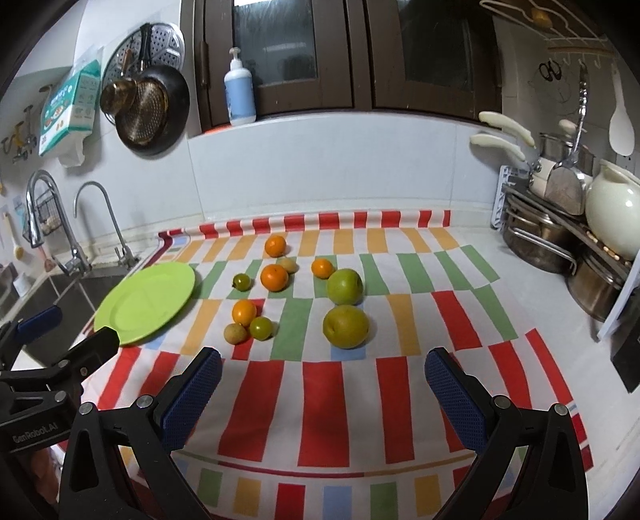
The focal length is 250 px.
Not the length, the width: how wide is the green apple at pixel [345, 324]? Use a full sentence.
Width-wise, the green apple at pixel [345, 324] comes in at 5 centimetres.
The green plate is how far from the camera? Use a full sentence.
Measured from the camera, the green plate is 36 centimetres away.
How far from the camera would you say the green apple at pixel [345, 324] is? Use a full sentence.
Relative to the camera, the green apple at pixel [345, 324] sits at a depth of 25 centimetres.
Straight-line distance, the green apple at pixel [345, 324] to the green plate at pixel [145, 300]? Use a full sentence.
The 3D distance between the green apple at pixel [345, 324] and the green plate at pixel [145, 300] comes to 36 centimetres.
